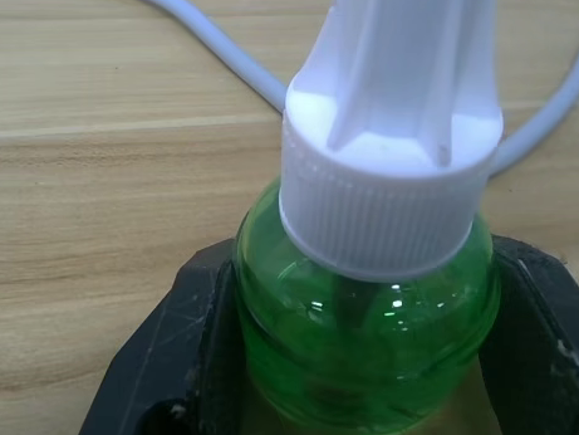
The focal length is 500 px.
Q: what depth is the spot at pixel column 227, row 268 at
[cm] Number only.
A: 7.7
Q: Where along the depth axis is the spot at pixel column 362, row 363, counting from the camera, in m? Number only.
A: 0.068
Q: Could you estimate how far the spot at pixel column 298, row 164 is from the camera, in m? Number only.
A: 0.061
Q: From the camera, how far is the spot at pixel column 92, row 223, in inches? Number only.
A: 4.8
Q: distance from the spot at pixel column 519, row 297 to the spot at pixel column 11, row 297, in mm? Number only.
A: 98
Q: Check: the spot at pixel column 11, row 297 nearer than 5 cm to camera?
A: No.
